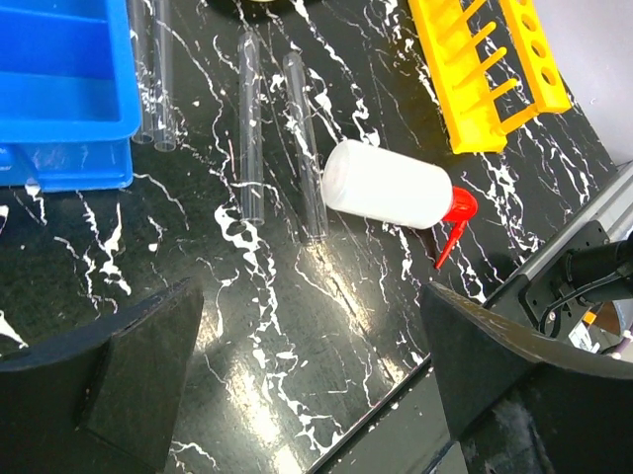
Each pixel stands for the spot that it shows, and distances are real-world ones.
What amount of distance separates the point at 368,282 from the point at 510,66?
0.401 m

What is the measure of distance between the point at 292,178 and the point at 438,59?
0.248m

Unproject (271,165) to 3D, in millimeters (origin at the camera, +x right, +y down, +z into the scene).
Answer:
(-40, -65, 331)

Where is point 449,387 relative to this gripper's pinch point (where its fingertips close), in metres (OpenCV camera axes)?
(0.043, 0.026, -0.030)

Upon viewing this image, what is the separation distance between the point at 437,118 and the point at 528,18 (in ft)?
0.437

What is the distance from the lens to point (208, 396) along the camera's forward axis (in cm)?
26.3

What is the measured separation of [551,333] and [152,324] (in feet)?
1.409

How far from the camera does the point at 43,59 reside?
0.253 meters

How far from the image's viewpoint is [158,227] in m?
0.278

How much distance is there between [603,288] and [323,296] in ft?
1.011

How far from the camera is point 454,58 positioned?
0.438 m

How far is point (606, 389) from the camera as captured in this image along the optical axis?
0.185ft

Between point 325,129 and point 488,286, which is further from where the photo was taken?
point 488,286

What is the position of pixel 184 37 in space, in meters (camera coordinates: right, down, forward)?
(-0.114, -0.175, 0.327)

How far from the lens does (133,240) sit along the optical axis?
0.269 meters

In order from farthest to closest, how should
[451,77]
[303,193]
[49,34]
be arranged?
1. [451,77]
2. [303,193]
3. [49,34]

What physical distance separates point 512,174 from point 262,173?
1.049ft

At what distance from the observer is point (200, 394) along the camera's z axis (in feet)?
0.858

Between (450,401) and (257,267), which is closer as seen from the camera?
(450,401)

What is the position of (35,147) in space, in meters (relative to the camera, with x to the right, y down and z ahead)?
(-0.148, -0.049, 0.199)

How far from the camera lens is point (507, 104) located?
1.643 feet

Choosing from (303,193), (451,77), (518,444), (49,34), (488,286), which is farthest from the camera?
(451,77)

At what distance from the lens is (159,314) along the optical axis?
0.351 feet

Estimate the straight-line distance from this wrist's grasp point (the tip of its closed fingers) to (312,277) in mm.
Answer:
170

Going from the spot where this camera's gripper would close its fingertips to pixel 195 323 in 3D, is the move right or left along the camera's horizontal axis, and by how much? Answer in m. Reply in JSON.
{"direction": "left", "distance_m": 0.042}

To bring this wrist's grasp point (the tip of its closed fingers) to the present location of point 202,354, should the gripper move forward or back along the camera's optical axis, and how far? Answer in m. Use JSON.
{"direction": "forward", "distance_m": 0.120}

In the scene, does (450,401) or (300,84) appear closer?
(450,401)
